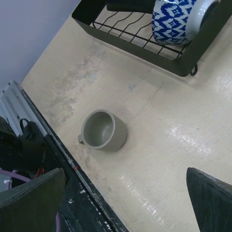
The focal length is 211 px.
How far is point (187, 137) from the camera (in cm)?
31.5
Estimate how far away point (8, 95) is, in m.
0.606
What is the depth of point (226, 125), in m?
0.293
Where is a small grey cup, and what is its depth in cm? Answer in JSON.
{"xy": [103, 130], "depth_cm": 38.2}
